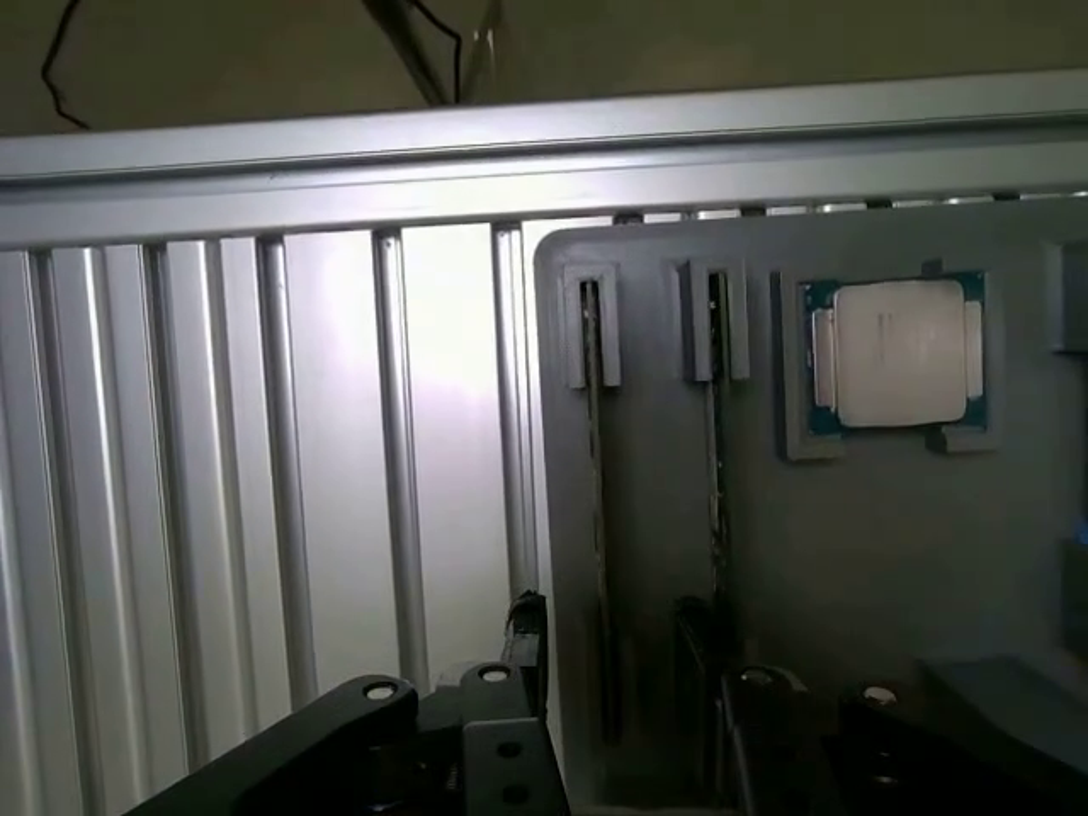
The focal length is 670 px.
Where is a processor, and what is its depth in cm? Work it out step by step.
Pixel: (898, 352)
Opposite edges: (808, 356), (985, 350)
Size in pixels = sqrt((985 - 808)**2 + (356 - 350)**2) = 177 px
True size ~ 5.1 cm
Depth = focal length * true size / size in pixels = 670 * 5.1 / 177 = 19.3 cm
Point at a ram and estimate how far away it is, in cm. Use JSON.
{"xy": [597, 509], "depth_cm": 19.7}
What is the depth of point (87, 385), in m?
0.226
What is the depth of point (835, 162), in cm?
21.1
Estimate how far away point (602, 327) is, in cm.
18.8
